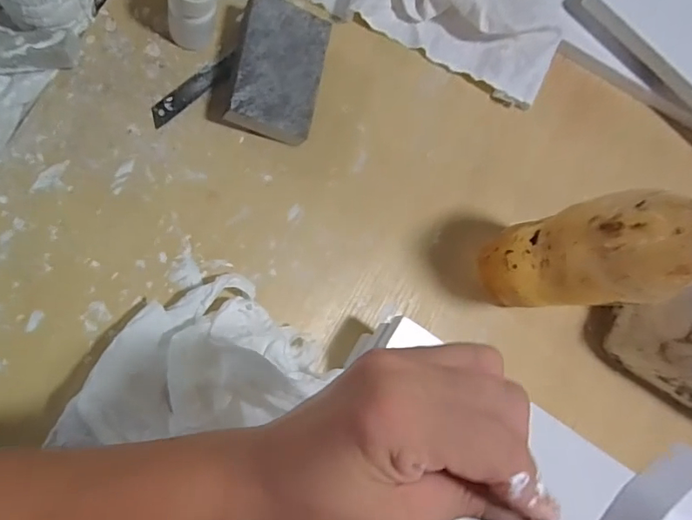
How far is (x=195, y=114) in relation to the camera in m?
0.41

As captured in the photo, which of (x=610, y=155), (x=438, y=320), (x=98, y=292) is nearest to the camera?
(x=98, y=292)

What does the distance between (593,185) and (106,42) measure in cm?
45.4

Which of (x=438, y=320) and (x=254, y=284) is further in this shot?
(x=438, y=320)

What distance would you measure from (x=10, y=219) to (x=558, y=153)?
0.48 metres

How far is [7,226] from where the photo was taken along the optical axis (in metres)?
0.34

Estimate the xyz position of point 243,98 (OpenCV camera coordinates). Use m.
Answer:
(-0.081, -0.121, 0.386)

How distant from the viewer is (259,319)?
39.4 cm

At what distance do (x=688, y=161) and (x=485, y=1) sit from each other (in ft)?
0.82

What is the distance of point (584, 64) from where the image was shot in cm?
53.3

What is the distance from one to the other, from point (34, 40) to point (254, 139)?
0.18 m

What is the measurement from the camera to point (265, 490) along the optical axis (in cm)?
18.0

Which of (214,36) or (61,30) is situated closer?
(61,30)

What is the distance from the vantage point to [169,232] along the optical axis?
1.271 ft

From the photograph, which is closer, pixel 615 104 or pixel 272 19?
pixel 272 19

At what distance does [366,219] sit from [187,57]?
19.8cm

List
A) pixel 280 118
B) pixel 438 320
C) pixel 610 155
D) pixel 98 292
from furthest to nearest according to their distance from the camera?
pixel 610 155 → pixel 438 320 → pixel 280 118 → pixel 98 292

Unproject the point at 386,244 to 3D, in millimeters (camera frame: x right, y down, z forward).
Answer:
(29, -11, 445)

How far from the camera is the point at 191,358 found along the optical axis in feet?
1.11

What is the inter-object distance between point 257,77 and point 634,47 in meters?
0.35

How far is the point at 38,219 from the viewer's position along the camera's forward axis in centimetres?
35.3

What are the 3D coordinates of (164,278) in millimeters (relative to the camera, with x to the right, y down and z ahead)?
(-146, 15, 381)

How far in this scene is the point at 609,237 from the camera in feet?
1.12
